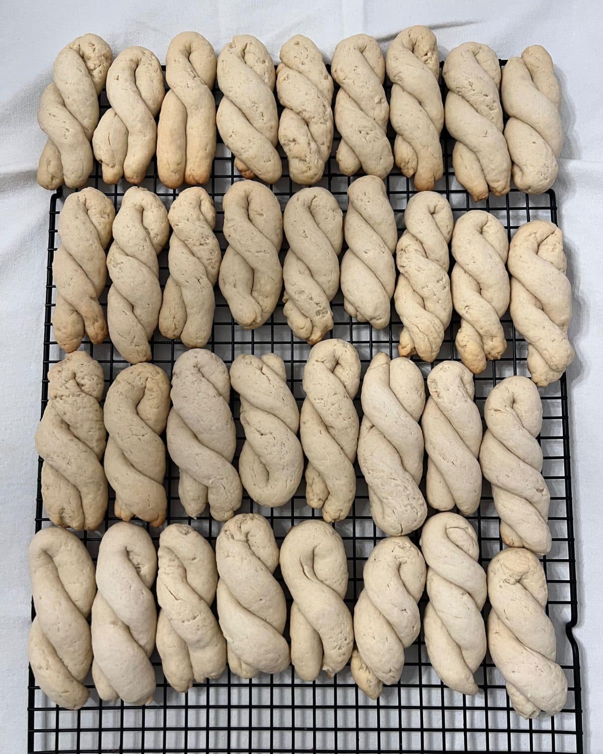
Taking depth into account, what's the distance between the baked dough twist loop at (330, 428) and the braided dough cookie at (393, 443)?
Answer: 3.1 cm
Give the depth of the braided dough cookie at (393, 443) relative to the camera.
Answer: 48.9 cm
Distance between pixel (561, 471) and pixel (97, 139) please
Answer: 28.8 cm
How far away from the viewer does the baked dough twist loop at (330, 428) sit?
Answer: 49.4 cm
camera to pixel (97, 139) distance pls
Answer: 51.2 cm
